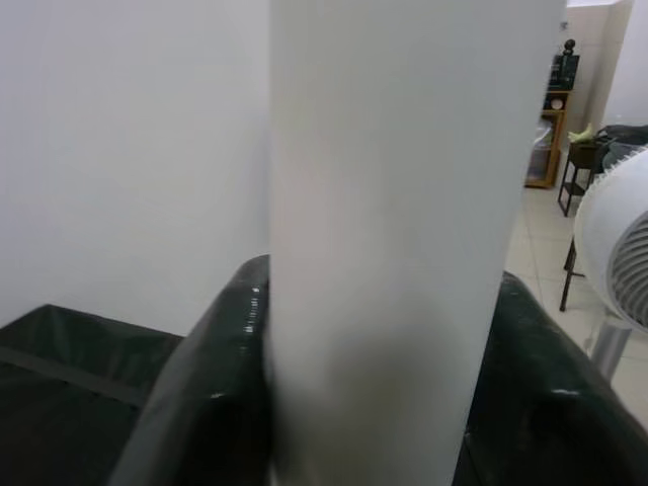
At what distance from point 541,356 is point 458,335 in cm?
1.2

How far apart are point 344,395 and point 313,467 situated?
1.5 centimetres

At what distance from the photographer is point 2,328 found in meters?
0.543

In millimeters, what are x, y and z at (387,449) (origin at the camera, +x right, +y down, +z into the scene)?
(9, 32, 62)

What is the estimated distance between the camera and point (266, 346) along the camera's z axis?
61mm

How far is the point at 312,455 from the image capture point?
0.063 meters

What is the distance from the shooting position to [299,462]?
64mm

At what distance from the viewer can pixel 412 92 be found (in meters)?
0.055

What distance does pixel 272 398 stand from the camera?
0.063 m

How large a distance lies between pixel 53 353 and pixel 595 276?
745 mm

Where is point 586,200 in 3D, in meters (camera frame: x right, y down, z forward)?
(0.403, -0.062, 0.638)

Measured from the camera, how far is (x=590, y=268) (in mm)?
621

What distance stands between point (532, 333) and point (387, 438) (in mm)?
27

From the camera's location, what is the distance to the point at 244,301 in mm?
66

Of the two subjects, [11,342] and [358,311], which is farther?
[11,342]

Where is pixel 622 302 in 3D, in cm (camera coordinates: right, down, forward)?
(42.4, 8.9, 59.1)

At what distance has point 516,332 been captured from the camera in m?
0.061

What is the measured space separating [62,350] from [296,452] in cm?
55.0

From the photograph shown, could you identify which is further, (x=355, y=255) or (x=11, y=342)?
(x=11, y=342)

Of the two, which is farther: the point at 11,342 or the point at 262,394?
the point at 11,342

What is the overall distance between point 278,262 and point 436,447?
0.126ft
